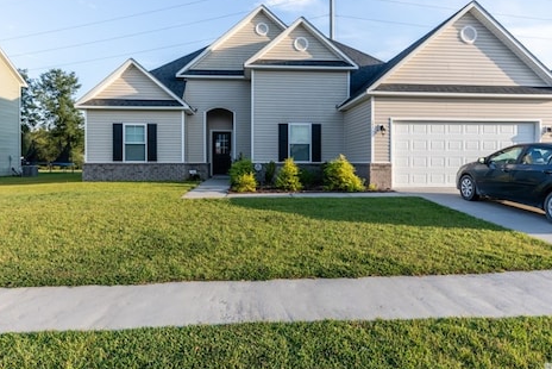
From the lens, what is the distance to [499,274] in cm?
389

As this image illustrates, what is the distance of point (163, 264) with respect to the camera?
4.19 m

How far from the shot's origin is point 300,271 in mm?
3958

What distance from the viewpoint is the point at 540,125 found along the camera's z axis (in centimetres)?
1075

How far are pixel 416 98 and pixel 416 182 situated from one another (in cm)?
275

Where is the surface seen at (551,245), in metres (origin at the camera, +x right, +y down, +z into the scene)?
(3.93, 0.86, 4.80)

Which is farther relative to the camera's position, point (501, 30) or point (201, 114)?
point (201, 114)

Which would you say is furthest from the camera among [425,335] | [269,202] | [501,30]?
[501,30]

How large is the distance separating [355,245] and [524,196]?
438 centimetres

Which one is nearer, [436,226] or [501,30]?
[436,226]

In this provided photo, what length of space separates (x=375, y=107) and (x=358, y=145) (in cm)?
171

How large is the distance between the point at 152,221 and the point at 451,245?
4.91 metres

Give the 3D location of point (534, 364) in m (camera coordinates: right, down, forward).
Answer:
(1.72, 1.19, 2.29)

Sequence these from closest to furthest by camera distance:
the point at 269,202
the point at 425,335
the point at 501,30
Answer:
the point at 425,335, the point at 269,202, the point at 501,30

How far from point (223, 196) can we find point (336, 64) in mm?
7556

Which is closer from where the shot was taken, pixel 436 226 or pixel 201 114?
pixel 436 226

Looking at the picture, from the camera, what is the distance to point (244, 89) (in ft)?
50.7

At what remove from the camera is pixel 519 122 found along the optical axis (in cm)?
1080

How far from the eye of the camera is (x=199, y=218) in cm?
650

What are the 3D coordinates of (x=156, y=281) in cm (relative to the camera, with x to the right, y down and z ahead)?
(-128, 103, 379)

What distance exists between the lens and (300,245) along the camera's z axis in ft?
15.9

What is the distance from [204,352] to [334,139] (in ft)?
39.5

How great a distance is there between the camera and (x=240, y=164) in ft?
37.4
